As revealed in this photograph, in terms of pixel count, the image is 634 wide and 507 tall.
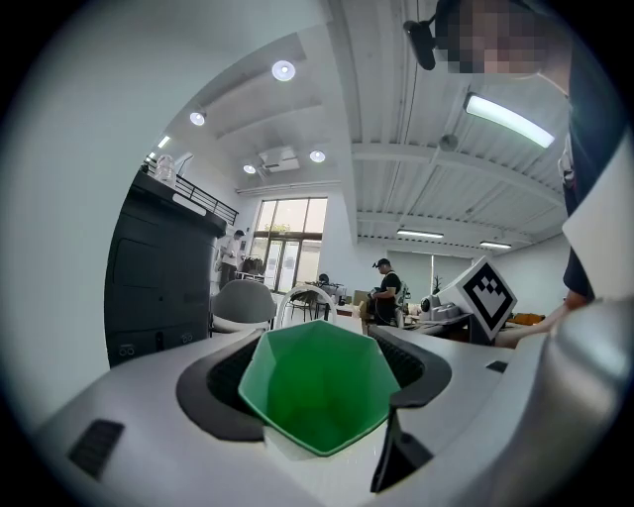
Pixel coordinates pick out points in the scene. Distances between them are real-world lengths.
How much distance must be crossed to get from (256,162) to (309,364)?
6748 millimetres

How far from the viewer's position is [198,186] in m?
4.46

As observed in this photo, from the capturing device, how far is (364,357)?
0.09 metres

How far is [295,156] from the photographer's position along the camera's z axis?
4.77 metres

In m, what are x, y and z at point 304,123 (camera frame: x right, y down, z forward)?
(-0.315, -3.685, 3.408)

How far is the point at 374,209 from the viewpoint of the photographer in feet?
10.60

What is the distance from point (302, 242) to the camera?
18.798 feet

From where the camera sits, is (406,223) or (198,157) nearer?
(406,223)

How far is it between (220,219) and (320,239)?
16.660 feet

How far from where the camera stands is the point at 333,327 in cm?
10.1

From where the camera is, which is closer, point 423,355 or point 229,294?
point 423,355

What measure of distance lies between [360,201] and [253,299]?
114.15 inches

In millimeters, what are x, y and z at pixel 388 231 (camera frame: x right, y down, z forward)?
(2192, -693, 4215)

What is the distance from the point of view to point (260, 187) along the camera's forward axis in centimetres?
589.4

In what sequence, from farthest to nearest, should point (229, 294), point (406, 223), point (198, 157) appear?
point (198, 157)
point (406, 223)
point (229, 294)

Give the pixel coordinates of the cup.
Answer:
(318, 385)

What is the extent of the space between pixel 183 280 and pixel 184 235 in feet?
0.51

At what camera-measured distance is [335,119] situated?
115.4 centimetres
